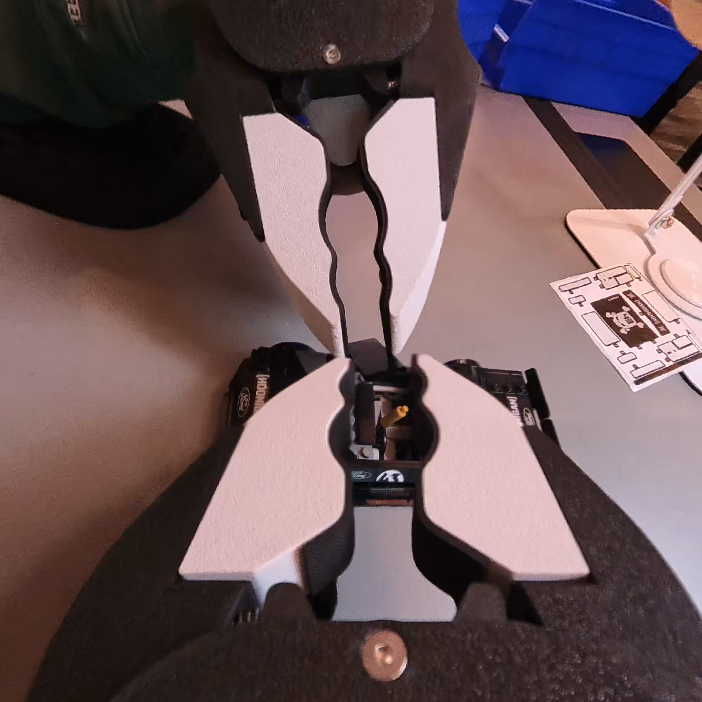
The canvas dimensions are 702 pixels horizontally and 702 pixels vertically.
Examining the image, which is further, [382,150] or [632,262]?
[632,262]

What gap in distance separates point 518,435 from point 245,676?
70mm

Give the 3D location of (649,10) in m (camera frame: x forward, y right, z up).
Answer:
(0.592, 0.454, 0.509)

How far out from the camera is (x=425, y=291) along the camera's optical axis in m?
0.157

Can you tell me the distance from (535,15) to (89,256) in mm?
536

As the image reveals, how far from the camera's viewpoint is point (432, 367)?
4.61 inches

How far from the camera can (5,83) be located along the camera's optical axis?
0.784 feet

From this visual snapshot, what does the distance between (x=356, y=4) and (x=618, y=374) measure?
0.868ft

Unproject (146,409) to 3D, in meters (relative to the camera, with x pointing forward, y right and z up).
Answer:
(0.194, -0.098, -0.030)

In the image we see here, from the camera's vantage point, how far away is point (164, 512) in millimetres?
74

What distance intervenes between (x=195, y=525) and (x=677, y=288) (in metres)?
0.416

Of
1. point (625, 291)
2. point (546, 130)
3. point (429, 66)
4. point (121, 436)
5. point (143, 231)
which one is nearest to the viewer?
point (429, 66)

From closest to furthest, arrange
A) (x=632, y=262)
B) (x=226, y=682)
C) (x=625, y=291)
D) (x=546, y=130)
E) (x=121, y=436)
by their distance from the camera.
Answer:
(x=226, y=682), (x=121, y=436), (x=625, y=291), (x=632, y=262), (x=546, y=130)

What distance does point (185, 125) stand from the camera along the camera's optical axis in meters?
0.309

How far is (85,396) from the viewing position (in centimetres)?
19.3

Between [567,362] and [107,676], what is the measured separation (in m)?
0.285

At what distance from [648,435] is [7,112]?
44.3 cm

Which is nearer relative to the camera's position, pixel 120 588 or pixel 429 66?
pixel 120 588

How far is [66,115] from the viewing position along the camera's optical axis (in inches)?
10.06

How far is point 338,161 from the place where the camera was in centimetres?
17.9

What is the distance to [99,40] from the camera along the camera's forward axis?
8.46 inches

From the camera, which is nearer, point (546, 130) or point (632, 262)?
point (632, 262)

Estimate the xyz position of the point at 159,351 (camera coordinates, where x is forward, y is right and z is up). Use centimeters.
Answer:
(21.4, -10.0, -0.2)
